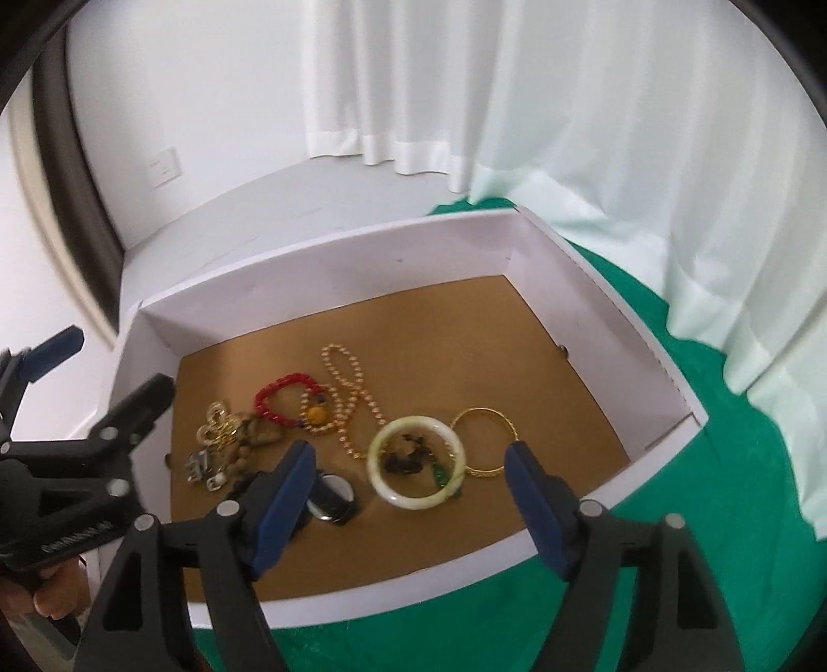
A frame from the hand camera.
open gripper how much for the jewelry at column 409, row 423?
79 mm.
Guess how far the jewelry at column 409, row 423 is from the lens.
267 mm.
Tell me the distance from the viewpoint to the green cloth at column 495, row 616.
179 mm.
